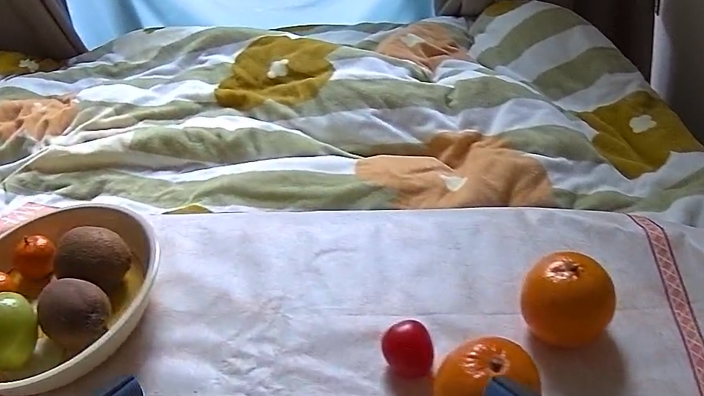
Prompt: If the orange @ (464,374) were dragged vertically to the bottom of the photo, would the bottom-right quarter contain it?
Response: yes

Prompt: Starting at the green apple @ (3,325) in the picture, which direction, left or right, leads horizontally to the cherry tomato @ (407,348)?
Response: right

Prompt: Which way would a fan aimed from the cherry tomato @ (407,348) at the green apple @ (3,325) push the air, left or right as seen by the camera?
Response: left

